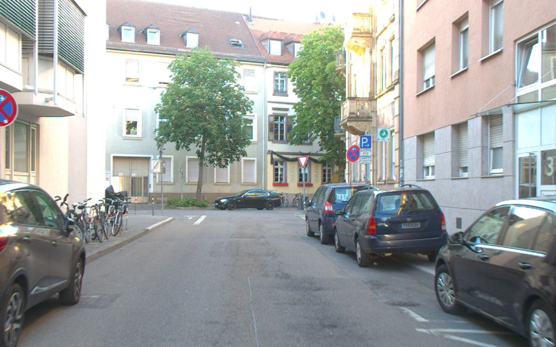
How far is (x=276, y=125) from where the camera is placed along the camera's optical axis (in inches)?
2263

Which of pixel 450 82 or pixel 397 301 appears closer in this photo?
pixel 397 301

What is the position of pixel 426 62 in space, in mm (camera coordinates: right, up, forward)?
(4893, 3486, 21186)

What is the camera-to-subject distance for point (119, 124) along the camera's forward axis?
50.5 metres

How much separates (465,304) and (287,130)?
162 feet

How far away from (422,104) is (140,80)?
34808 millimetres

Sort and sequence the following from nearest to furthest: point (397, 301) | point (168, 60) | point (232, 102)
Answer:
point (397, 301) < point (232, 102) < point (168, 60)

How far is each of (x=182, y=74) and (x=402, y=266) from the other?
3529cm

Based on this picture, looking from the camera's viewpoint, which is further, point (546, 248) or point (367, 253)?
point (367, 253)

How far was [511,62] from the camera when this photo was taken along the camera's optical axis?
14144 mm

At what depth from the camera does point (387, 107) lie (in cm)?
2632

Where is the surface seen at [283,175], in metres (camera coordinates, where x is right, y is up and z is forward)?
(0.50, -0.18, 56.96)

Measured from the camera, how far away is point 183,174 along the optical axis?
173ft

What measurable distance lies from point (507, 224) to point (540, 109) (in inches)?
283

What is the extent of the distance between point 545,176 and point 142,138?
40851 mm

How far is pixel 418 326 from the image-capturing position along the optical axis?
22.9 feet

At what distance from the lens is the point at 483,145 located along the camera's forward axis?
15.8 meters

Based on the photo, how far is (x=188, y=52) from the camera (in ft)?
174

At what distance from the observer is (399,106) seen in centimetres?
2381

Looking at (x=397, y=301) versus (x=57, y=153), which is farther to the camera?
(x=57, y=153)

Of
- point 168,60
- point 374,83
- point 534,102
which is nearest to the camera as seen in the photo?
point 534,102

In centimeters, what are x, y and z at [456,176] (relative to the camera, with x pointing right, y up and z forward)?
(489, -8, 1761)

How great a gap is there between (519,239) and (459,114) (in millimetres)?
11090
